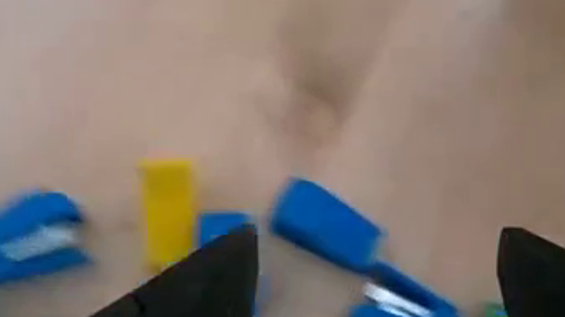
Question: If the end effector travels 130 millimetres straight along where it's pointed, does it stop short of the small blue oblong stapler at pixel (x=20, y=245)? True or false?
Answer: false

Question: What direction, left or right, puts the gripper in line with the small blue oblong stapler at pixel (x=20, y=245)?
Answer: left

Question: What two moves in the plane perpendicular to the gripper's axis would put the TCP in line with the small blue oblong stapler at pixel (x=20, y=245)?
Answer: left 111 millimetres and down 30 millimetres

